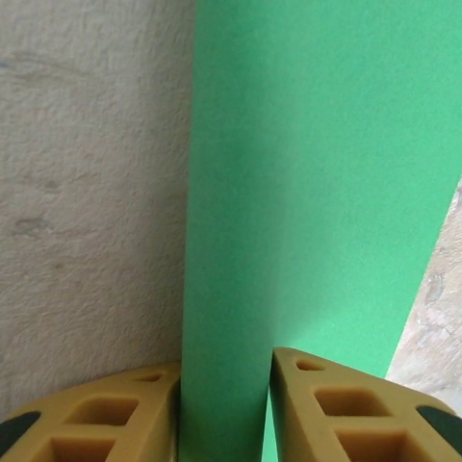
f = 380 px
Find the left/right offset of the green paper sheet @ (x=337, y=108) relative to the tips of the gripper. (Unit: centimeters) Return JSON. Use signs: + is right. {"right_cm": 2}
which way in the cam pic up or down so the jaws face the green paper sheet
Return JSON. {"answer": "up"}
